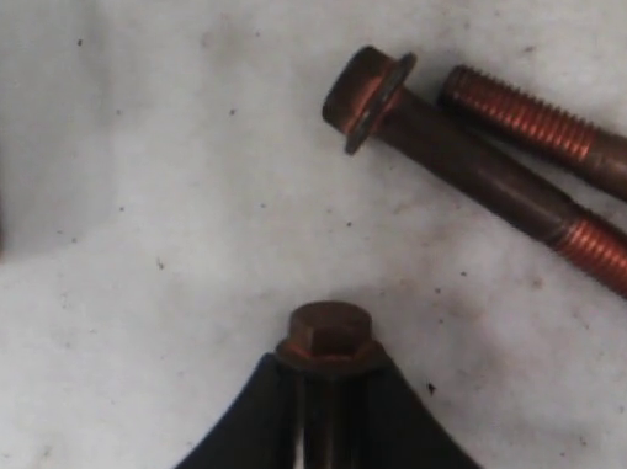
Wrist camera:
The point at (588,446) has a depth from the camera of 112 mm.
Of the point at (298,79) and the point at (40,406), the one with the larger depth is the point at (40,406).
Looking through the camera, the point at (366,241) is about 117 mm away.
The camera sees the point at (22,283) at a depth of 134 mm.
Measured from the camera, the point at (62,33) is 126 mm away.
In this image, the depth of the point at (594,283) is roughly 109 mm.
The direct distance between the point at (298,79) and the point at (594,283) works out to 66 mm.
